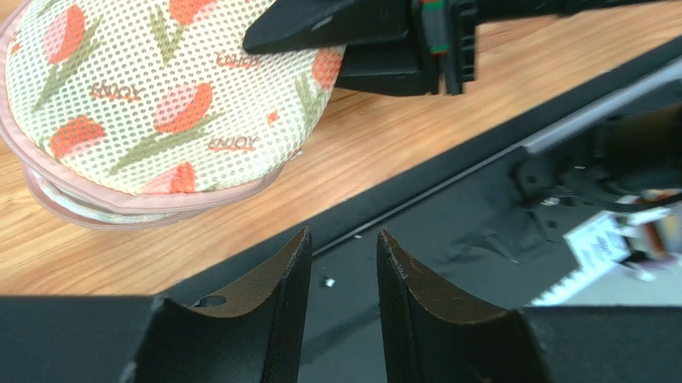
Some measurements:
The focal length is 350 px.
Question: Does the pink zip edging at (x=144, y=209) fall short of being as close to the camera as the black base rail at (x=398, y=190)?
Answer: no

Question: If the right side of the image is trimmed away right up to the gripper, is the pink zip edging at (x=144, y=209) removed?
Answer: no

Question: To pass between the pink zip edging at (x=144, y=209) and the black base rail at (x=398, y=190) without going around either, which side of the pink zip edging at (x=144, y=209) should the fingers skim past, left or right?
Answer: right

